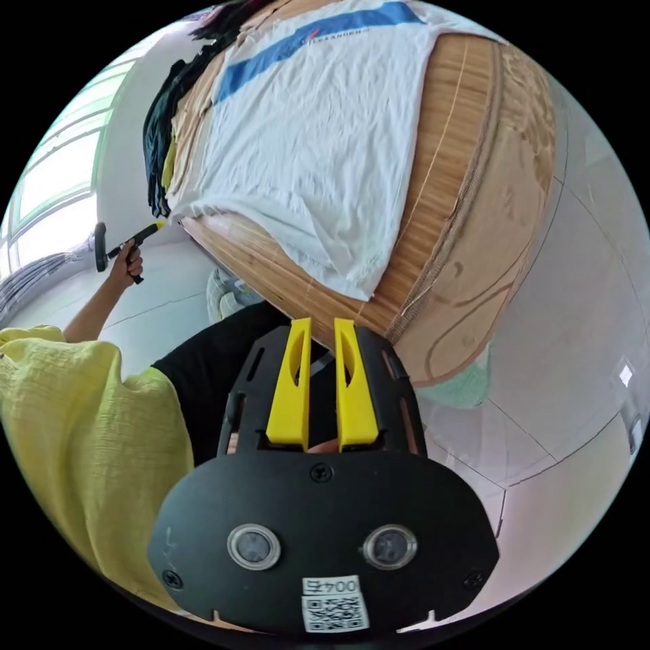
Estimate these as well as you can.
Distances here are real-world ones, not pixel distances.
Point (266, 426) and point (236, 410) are 0.015 m apart.
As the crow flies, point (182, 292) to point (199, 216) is 1.057 m.
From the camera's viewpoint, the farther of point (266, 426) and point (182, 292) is point (182, 292).
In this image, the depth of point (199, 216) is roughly 0.353 m.
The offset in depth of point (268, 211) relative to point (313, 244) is 0.030 m.
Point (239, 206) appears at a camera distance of 0.257 m.
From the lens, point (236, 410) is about 0.066 m away.
